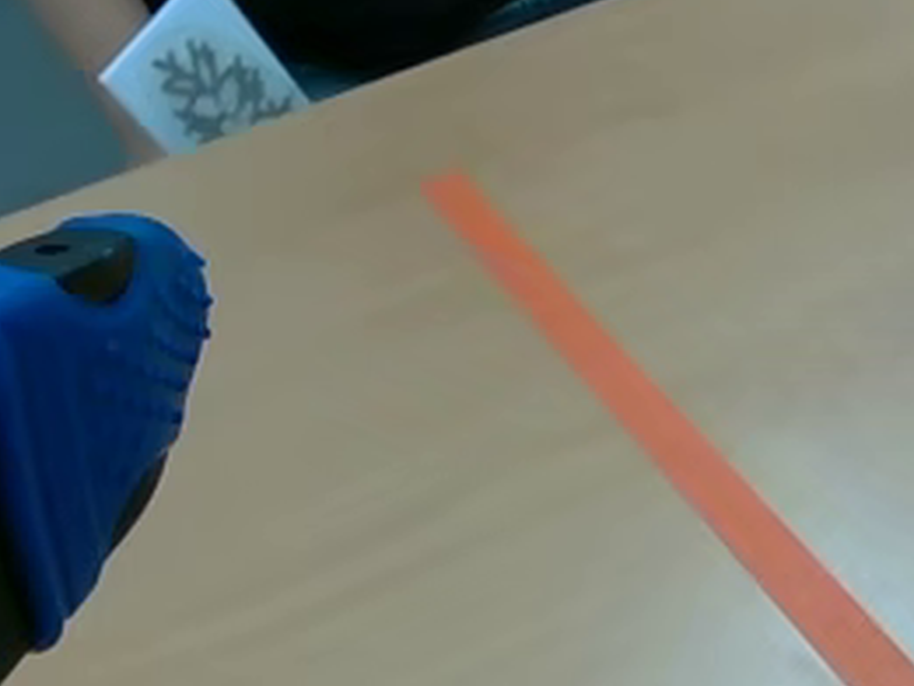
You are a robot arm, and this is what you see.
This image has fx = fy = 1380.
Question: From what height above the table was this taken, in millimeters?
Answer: The camera is at 336 mm.

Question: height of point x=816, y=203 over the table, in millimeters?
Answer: It's 0 mm up.

